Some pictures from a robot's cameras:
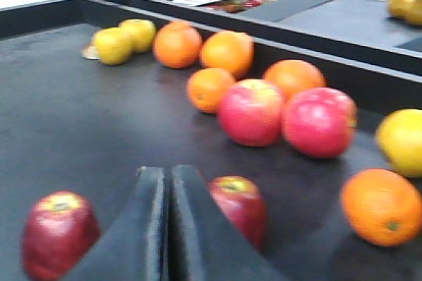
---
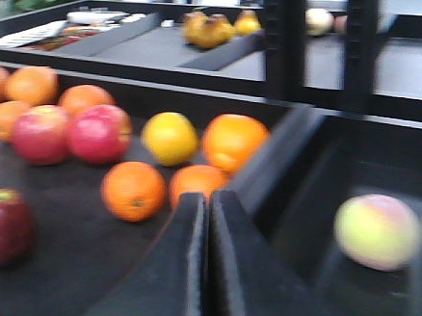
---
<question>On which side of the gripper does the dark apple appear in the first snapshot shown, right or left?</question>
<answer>left</answer>
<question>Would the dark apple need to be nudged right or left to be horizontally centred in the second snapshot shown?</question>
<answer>right</answer>
